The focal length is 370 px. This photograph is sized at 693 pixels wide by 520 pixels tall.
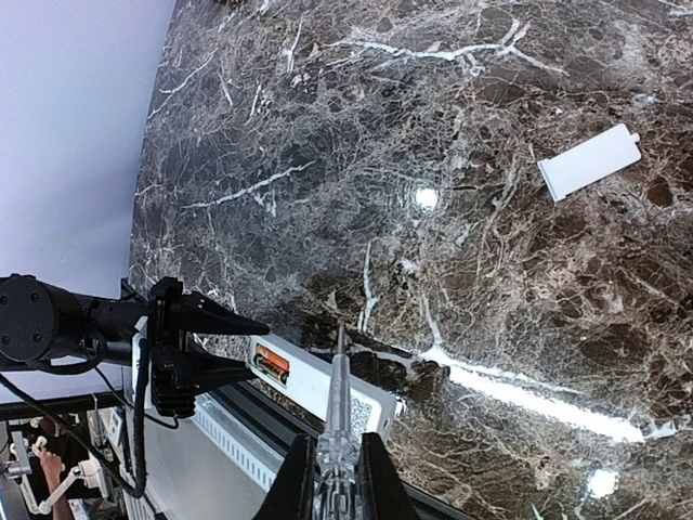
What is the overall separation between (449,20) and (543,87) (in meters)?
0.095

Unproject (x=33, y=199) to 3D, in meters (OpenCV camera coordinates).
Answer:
(-0.605, -0.122, 0.562)

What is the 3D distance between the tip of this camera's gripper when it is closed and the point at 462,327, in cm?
16.2

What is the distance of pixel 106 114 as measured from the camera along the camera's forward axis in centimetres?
63.9

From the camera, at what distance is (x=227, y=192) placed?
42.6cm

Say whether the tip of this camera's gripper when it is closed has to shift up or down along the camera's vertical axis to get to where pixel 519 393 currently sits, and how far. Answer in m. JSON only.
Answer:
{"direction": "down", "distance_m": 0.032}

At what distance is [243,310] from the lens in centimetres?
40.0

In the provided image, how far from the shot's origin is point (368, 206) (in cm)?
28.7

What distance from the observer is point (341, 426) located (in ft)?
0.327

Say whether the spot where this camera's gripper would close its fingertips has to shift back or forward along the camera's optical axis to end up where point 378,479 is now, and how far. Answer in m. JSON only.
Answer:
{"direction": "back", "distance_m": 0.026}

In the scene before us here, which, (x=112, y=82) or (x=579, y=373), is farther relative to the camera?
(x=112, y=82)

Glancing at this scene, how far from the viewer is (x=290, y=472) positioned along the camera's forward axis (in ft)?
0.234

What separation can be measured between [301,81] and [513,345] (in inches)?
11.95

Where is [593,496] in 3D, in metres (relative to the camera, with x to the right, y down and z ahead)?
(0.162, 0.148, 0.161)

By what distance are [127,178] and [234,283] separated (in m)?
0.486

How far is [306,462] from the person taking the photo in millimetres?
75

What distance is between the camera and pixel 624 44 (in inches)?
6.00

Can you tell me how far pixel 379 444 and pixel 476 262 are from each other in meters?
0.173

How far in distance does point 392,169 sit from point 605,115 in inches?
6.20

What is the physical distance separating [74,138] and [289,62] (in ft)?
1.794

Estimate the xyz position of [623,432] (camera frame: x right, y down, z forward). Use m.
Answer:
(0.168, 0.101, 0.156)

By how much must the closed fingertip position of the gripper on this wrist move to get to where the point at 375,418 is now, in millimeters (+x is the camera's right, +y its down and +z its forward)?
(24, 46, 123)

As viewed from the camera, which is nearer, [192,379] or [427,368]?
[192,379]

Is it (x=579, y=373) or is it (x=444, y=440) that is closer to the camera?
(x=579, y=373)

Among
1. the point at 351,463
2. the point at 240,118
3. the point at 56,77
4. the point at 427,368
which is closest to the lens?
the point at 351,463

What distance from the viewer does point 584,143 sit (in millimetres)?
177

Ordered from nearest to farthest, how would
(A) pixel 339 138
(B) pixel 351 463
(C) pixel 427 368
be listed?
(B) pixel 351 463 → (C) pixel 427 368 → (A) pixel 339 138
